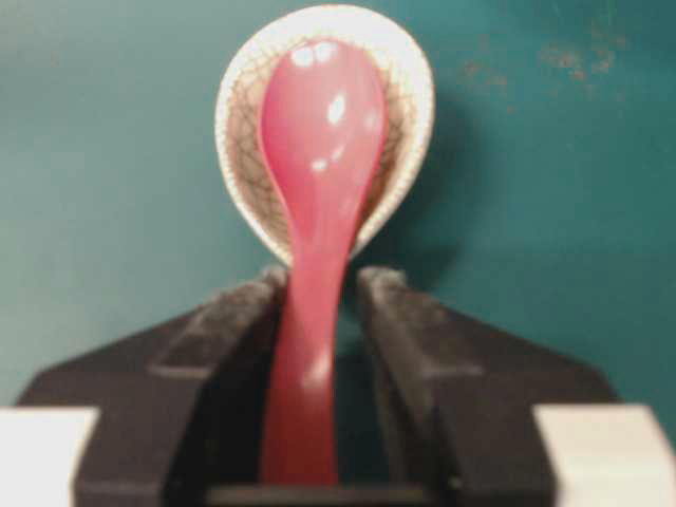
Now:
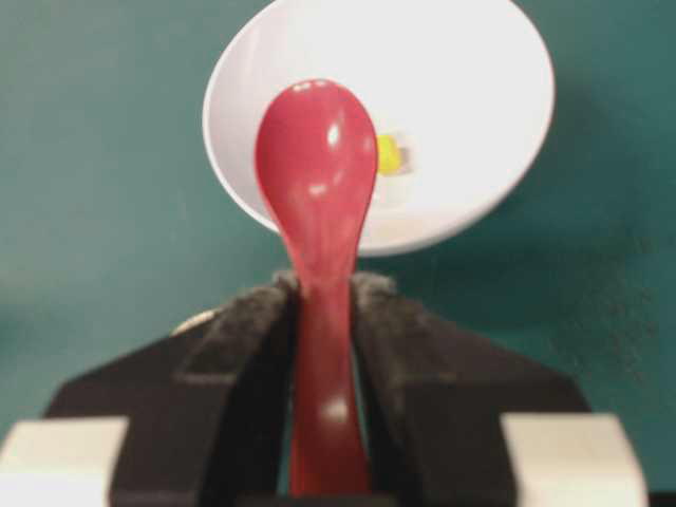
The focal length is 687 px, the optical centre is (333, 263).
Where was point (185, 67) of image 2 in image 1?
out of view
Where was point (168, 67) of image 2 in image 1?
out of view
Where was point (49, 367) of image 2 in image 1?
[78, 115]
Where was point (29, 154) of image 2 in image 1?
out of view
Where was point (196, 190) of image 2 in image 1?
out of view
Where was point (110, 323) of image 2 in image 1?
[167, 65]
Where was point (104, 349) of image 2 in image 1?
[158, 93]
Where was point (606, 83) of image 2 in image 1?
out of view
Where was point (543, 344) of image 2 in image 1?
out of view
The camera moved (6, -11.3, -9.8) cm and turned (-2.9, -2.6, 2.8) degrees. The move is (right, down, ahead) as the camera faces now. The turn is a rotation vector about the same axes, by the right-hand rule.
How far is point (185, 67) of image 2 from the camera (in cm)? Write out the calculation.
Same point in image 1: out of view, so can't triangulate
Estimated depth ≈ 41.5 cm
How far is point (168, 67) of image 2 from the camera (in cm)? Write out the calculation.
Same point in image 1: out of view, so can't triangulate
Estimated depth ≈ 41.7 cm
